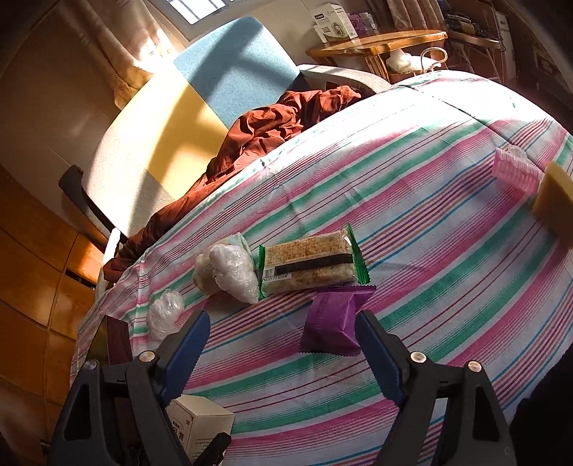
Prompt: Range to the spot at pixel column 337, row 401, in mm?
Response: 147 millimeters.

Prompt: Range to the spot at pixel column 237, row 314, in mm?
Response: 243 millimeters.

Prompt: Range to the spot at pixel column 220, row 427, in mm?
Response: 158 millimeters.

